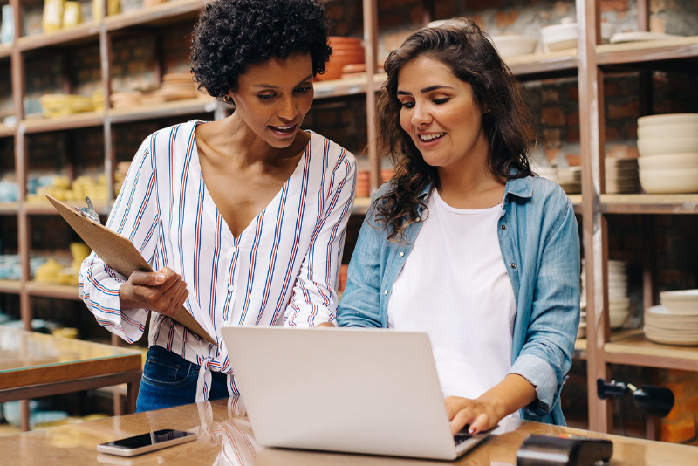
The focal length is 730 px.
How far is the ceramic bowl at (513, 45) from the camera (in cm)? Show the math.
Edge pixels: (493, 44), (537, 40)
True size parallel to the image plane ≈ 15.1 cm
Size in the image = √((537 − 493)² + (44 − 40)²) = 44 px
Distance from the camera = focal length × true size ÷ size in the image = 730 × 15.1 ÷ 44 = 250.5 cm
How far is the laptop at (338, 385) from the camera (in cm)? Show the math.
Edge pixels: (248, 414), (489, 433)
True size parallel to the image plane ≈ 32.9 cm
Size in the image = √((489 − 248)² + (433 − 414)²) = 242 px
Distance from the camera = focal length × true size ÷ size in the image = 730 × 32.9 ÷ 242 = 99.2 cm
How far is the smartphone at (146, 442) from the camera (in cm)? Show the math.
Edge pixels: (104, 453), (194, 432)
True size parallel to the image plane ≈ 14.0 cm
Size in the image = √((194 − 104)² + (453 − 432)²) = 92 px
Distance from the camera = focal length × true size ÷ size in the image = 730 × 14.0 ÷ 92 = 111.1 cm
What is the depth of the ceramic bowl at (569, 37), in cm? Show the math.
Edge pixels: (541, 37), (614, 26)
True size parallel to the image plane ≈ 23.8 cm
Size in the image = √((614 − 541)² + (37 − 26)²) = 74 px
Distance from the camera = focal length × true size ÷ size in the image = 730 × 23.8 ÷ 74 = 234.8 cm
